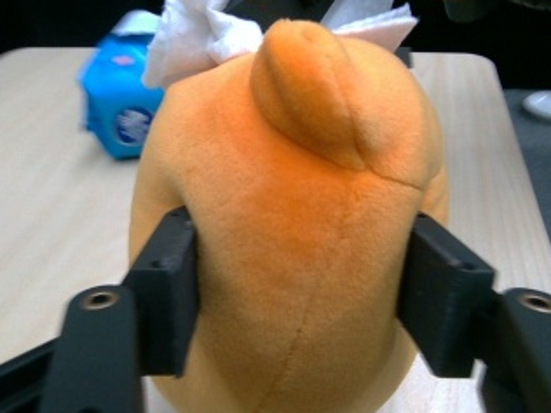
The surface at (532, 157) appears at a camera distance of 122.0 cm.
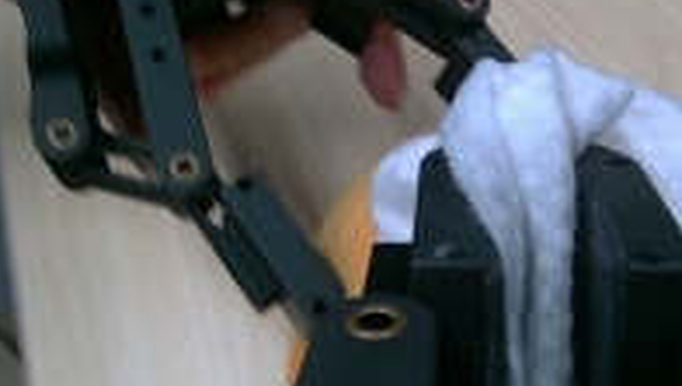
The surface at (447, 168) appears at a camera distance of 9.1 cm.
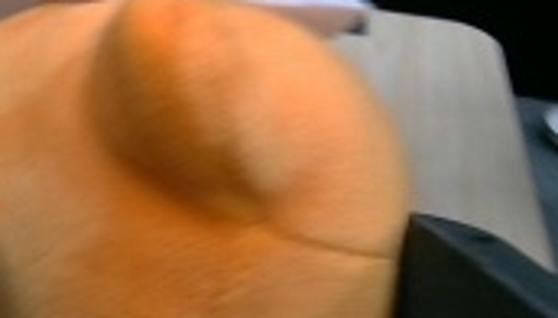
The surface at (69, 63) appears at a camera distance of 9.1 cm.
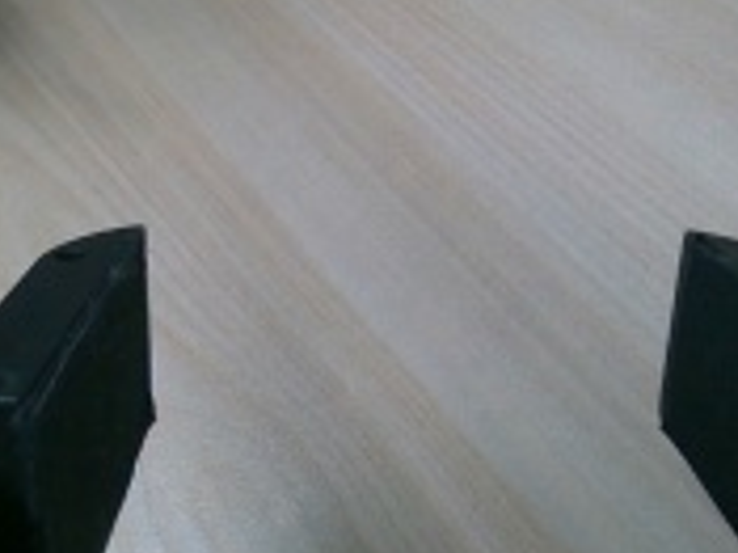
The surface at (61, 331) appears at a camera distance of 7.5 cm.
